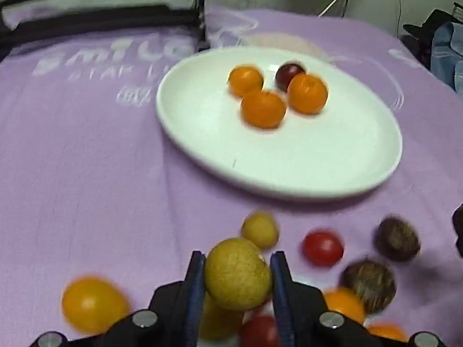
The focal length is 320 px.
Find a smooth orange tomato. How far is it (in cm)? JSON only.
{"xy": [306, 91], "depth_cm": 32.4}
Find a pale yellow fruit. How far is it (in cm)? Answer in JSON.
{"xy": [237, 274], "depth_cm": 10.6}
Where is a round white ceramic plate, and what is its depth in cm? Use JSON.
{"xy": [343, 151], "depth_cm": 31.1}
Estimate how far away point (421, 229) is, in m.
0.25
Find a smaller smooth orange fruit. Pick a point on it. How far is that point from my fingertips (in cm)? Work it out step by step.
Where the fingertips would meet: at (235, 262), depth ≈ 13.1 cm
Smaller smooth orange fruit: at (246, 79), depth ≈ 33.0 cm
Forward = object depth - fingertip depth = 33.0 - 13.1 = 19.9 cm
Right of the fingertips ≈ 1.1 cm
Down from the fingertips ≈ -14.3 cm
Distance = √(forward² + right² + down²) = √(19.9² + 1.1² + (-14.3)²) = 24.5 cm
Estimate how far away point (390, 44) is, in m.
0.55
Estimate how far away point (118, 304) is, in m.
0.16
